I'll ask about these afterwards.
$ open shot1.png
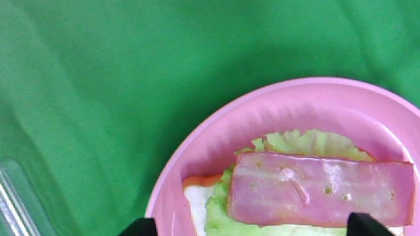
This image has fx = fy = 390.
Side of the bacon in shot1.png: right.
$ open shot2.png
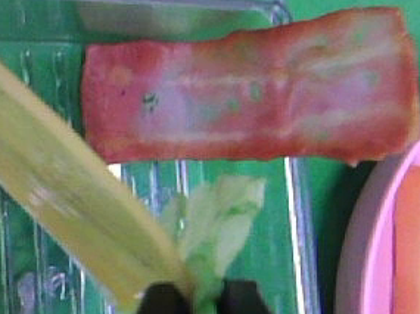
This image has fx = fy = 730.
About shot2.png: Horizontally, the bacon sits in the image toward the right.
